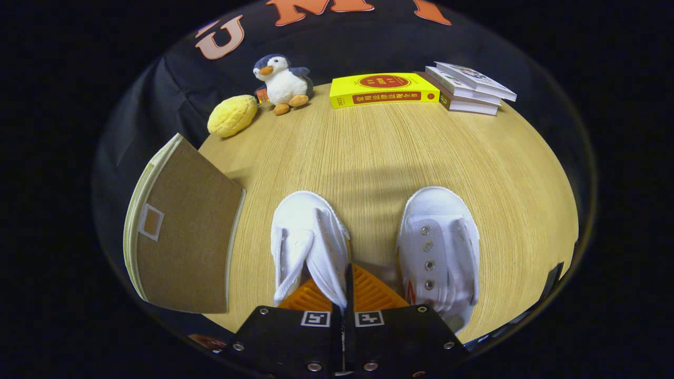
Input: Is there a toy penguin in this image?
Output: yes
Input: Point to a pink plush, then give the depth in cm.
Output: not in frame
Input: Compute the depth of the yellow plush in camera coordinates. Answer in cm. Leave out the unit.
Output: 35.4
